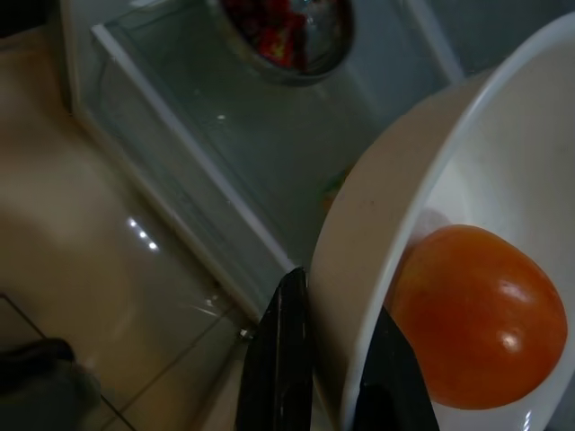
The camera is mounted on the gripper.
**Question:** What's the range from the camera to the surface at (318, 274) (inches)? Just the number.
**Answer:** 3.3

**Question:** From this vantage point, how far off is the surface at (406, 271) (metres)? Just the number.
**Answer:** 0.126

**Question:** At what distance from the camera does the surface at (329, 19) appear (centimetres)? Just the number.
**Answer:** 44.6

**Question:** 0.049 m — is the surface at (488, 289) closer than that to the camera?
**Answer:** no

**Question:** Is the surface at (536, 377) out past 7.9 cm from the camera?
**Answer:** yes

